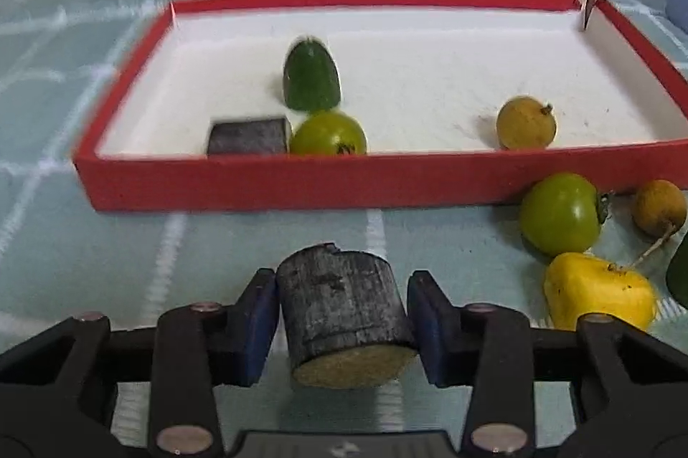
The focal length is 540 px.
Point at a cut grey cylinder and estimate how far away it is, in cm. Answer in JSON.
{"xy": [346, 322], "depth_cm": 12.0}
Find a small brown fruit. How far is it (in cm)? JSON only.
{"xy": [661, 206], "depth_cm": 20.8}
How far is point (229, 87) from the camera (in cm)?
32.4
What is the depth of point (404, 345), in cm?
11.9
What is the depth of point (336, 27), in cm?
37.4
